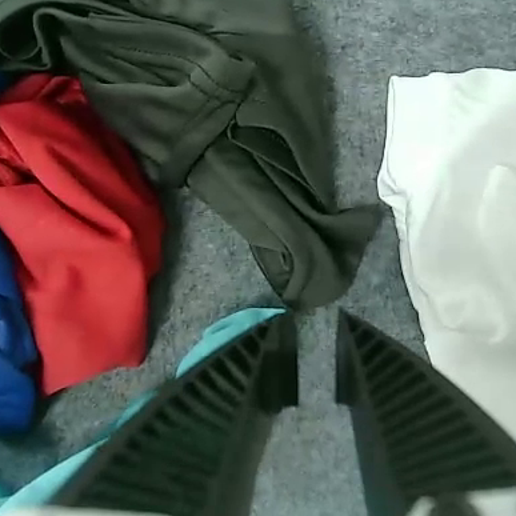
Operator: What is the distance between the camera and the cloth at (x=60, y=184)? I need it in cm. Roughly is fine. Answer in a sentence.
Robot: In camera coordinates, the cloth at (x=60, y=184) has a depth of 25 cm.
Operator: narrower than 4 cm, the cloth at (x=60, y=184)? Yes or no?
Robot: no
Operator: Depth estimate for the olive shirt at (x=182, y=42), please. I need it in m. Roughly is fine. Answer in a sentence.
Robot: Along the camera's viewing axis, the olive shirt at (x=182, y=42) is 0.24 m out.
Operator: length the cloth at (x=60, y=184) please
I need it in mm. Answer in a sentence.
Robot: The longest side of the cloth at (x=60, y=184) is approximately 145 mm.
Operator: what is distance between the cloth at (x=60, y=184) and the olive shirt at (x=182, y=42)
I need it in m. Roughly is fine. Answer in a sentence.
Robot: In the real scene, the cloth at (x=60, y=184) and the olive shirt at (x=182, y=42) are separated by 0.08 m, point to point.
